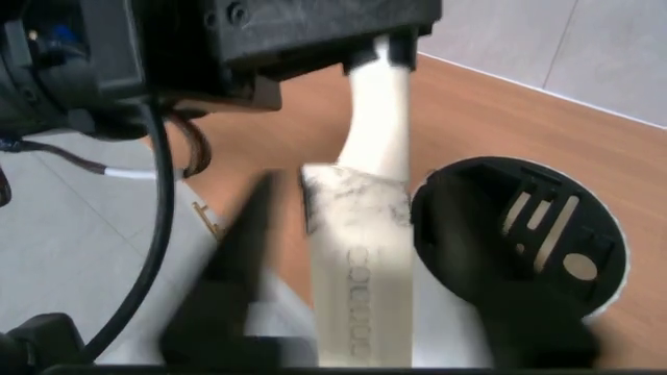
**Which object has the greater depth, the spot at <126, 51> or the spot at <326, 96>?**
The spot at <326, 96>

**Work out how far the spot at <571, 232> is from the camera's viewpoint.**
243 mm

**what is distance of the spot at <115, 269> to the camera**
1070 mm

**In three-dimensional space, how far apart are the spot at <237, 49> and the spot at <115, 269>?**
1187 mm

